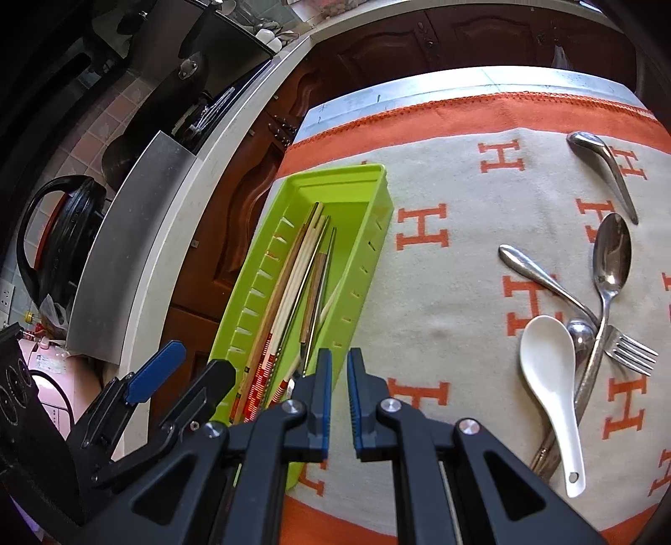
Prompt: please estimate depth for pixel 256,168
Reply in plain English.
Response: About 16.5 inches.

Prompt: what is distance of pixel 401,111 to the camera
Reply in plain English.
Response: The camera is 10.9 inches from pixel 401,111.

Prompt: Depth estimate for pixel 276,324, please. Reply in plain English.
Response: That's 9.5 inches.

Prompt: Please determine whether pixel 419,293 is closer to the camera than pixel 147,154. Write 1 for yes and 0 for no.
Response: 1

Prompt: Depth to pixel 414,299, please. Reply in plain English.
Response: 7.5 inches, roughly.

Prompt: How far back from the lens is pixel 435,335? Reply in plain English.
Response: Somewhere near 6.8 inches.

Prompt: Could you tell me how far apart pixel 147,154 and pixel 276,324 really are? Reply in plain English.
Response: Just about 12.9 inches.

